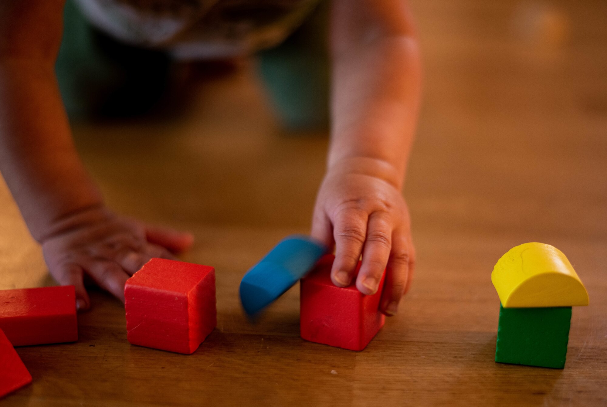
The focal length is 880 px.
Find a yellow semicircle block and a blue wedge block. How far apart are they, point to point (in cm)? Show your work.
Yellow semicircle block: at (537, 279), depth ~ 41.1 cm
Blue wedge block: at (278, 271), depth ~ 44.5 cm
Difference across the image ~ 12.1 cm
Depth difference = 44.5 - 41.1 = 3.4 cm
Total distance = sqrt(difference across the image**2 + depth difference**2) = sqrt(12.1**2 + 3.4**2) = 12.6 cm
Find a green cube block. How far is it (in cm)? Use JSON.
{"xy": [533, 336], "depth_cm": 43.0}
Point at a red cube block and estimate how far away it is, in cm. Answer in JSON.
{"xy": [338, 310], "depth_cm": 44.3}
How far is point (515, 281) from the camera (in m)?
0.417
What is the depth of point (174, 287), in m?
0.433
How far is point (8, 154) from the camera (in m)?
0.502
